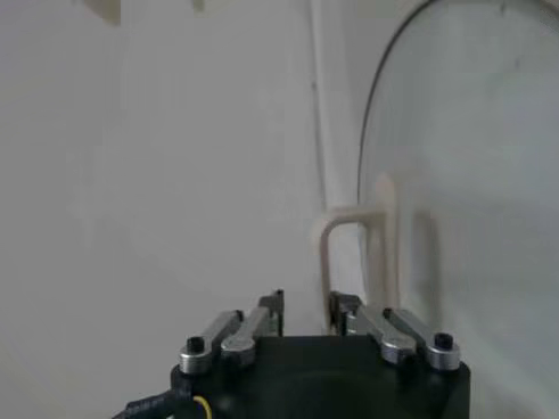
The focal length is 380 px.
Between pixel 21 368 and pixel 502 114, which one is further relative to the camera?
pixel 21 368

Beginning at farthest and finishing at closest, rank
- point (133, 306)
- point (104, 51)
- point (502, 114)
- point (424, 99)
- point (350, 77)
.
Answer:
point (133, 306) > point (104, 51) > point (350, 77) > point (424, 99) > point (502, 114)

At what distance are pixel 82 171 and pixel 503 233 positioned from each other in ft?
1.793

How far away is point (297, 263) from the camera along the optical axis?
1.932ft

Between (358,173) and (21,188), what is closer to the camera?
(358,173)

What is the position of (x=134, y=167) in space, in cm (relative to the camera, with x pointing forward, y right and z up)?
(55.1, -21.0, 6.0)

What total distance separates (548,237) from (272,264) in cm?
46.8

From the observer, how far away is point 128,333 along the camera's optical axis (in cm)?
59.3

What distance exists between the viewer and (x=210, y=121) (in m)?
0.545

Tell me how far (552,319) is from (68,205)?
58.6cm

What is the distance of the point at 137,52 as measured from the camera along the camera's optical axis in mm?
524

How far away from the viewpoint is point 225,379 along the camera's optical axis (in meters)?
0.147

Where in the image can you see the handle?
(358,229)

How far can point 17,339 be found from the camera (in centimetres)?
57.8

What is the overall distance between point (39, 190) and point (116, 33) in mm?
249

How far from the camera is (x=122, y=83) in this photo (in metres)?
0.530

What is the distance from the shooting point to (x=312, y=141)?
557 mm

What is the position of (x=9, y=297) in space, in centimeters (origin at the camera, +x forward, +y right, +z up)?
(56.5, -40.7, -13.3)
